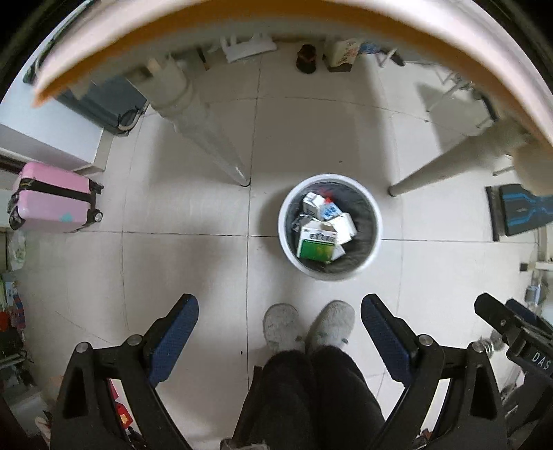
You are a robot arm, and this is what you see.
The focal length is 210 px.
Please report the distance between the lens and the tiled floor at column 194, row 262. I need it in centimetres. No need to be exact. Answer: around 74 centimetres
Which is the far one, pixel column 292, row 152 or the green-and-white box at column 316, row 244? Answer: pixel column 292, row 152
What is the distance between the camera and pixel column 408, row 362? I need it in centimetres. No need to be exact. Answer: around 6 centimetres
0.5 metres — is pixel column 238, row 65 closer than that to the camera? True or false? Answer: false
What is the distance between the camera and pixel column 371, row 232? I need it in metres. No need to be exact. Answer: around 0.48 metres
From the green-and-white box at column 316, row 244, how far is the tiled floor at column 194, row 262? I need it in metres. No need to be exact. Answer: around 0.49 metres
